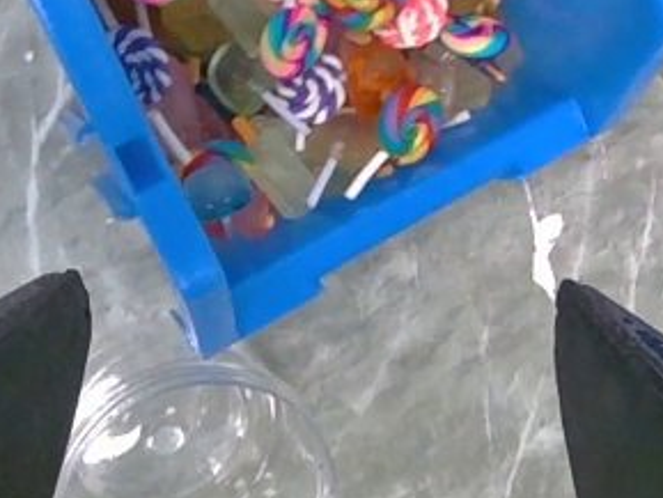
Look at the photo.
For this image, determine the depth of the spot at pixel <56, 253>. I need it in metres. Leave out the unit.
0.320
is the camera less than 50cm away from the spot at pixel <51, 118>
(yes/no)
Yes
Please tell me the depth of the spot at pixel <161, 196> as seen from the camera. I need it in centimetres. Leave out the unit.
21.5
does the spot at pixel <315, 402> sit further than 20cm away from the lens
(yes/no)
Yes
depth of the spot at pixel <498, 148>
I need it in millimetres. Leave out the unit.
303
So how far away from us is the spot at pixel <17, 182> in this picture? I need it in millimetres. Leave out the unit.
313
